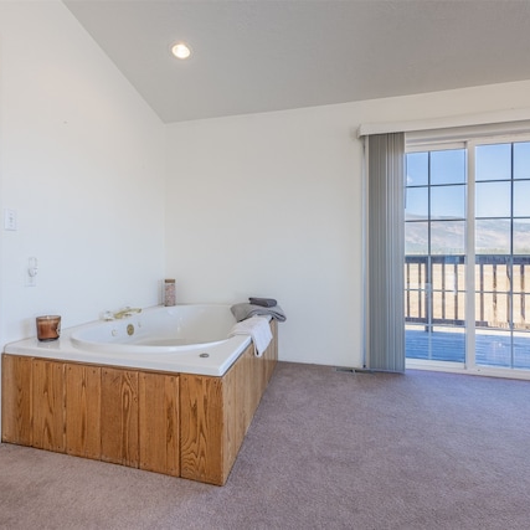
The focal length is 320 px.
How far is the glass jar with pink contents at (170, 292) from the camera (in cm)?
312.3
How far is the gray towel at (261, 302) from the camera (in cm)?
274.0
